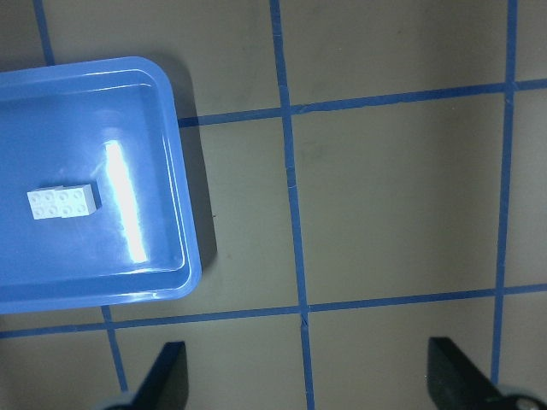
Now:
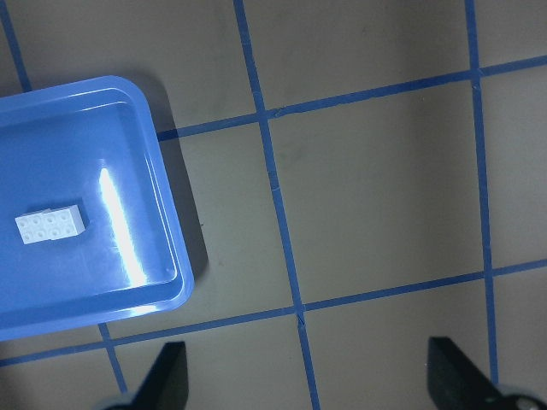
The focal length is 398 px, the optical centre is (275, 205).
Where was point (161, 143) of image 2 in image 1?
[182, 129]
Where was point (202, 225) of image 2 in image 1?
[214, 216]
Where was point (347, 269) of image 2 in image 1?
[357, 274]
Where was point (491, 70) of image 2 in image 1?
[526, 85]
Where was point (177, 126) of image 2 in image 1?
[198, 114]
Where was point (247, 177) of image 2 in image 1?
[265, 172]
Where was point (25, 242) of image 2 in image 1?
[35, 217]
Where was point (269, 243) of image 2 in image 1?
[281, 240]
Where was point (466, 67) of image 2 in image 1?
[501, 79]
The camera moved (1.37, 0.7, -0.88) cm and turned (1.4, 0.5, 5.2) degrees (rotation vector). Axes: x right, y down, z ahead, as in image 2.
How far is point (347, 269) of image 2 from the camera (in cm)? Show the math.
In image 1: (357, 274)
Lens distortion: small
Without the rotation = (357, 274) rotated by (-1.4, -0.5, -5.2) degrees = (360, 276)
Parallax in x = 360 - 347 = 13 px
Pixels from centre = 360 - 275 = 85 px
Depth = (focal length * move right - pixels from centre * move ahead) / parallax = (398 * 1.37 - 85 * (-0.88)) / 13 = (545.26 - (-74.8)) / 13 = 620.06 / 13 = 47.7 cm
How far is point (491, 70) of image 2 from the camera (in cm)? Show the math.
In image 1: (526, 85)
Lens distortion: small
Without the rotation = (526, 85) rotated by (-1.4, -0.5, -5.2) degrees = (508, 74)
Parallax in x = 508 - 491 = 17 px
Pixels from centre = 508 - 275 = 233 px
Depth = (focal length * move right - pixels from centre * move ahead) / parallax = (398 * 1.37 - 233 * (-0.88)) / 17 = (545.26 - (-205.04)) / 17 = 750.3 / 17 = 44.1 cm
